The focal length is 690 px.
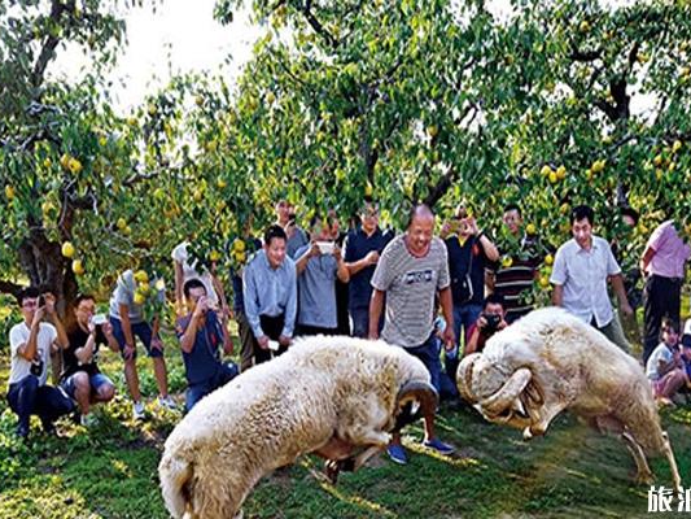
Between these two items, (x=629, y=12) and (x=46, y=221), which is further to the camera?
(x=629, y=12)

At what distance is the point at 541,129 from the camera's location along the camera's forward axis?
641cm

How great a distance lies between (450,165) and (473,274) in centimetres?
238

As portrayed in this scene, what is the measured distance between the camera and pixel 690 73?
8.65 m

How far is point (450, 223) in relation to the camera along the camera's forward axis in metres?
5.62

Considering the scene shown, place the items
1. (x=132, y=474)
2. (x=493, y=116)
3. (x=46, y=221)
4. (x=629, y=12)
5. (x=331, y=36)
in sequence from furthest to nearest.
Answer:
(x=629, y=12), (x=331, y=36), (x=132, y=474), (x=493, y=116), (x=46, y=221)

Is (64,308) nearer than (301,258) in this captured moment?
No

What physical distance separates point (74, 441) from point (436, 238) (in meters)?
3.80

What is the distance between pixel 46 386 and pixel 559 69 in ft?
19.6

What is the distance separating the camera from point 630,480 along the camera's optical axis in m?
5.19

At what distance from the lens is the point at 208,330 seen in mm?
6040

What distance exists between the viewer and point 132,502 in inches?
200

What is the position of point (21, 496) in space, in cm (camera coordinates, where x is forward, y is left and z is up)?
(535, 251, -184)

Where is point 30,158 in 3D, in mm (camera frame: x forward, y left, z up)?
(3607, 1648, 526)

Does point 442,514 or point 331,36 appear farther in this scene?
point 331,36

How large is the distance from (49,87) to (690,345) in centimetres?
651

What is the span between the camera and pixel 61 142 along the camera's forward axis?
3.66 meters

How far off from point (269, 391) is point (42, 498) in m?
2.58

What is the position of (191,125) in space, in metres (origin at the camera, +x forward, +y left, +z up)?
(5.09, 1.14, 0.99)

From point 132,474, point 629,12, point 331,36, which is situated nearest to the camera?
point 132,474

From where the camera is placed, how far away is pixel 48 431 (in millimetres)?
6549

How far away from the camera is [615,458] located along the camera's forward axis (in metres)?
5.66

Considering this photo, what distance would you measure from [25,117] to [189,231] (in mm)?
1204
